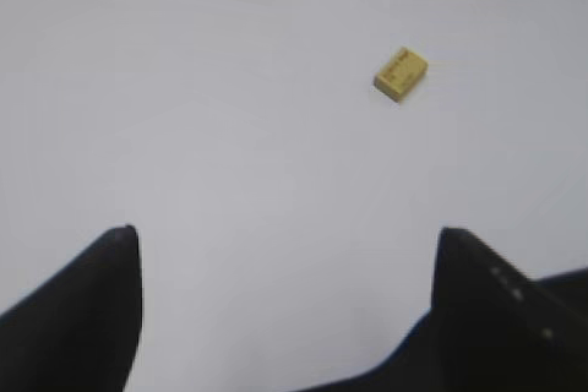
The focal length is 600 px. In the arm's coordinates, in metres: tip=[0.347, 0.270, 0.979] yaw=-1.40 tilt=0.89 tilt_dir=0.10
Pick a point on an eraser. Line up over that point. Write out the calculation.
Eraser: pixel (401, 74)
Where the gripper would land: (238, 387)
Gap right in the image ≈ 0.091 m
Gap up in the image ≈ 0.177 m
Image right, in the arm's axes = (cos(yaw), sin(yaw)) = (cos(-1.40), sin(-1.40)) = (0.170, -0.985)
Image up, in the arm's axes = (-sin(yaw), cos(yaw)) = (0.985, 0.170)
Move = gap right × image right + gap up × image up = 0.091 × (0.170, -0.985) + 0.177 × (0.985, 0.170) = (0.190, -0.060) m
Target = tip + move = (0.347, 0.270) + (0.190, -0.060) = (0.537, 0.210) m
Distance to move = √(0.190² + (-0.060)²) = 0.199 m
Already lined up (within 0.02 m)? 0.199 ≥ 0.02, so no
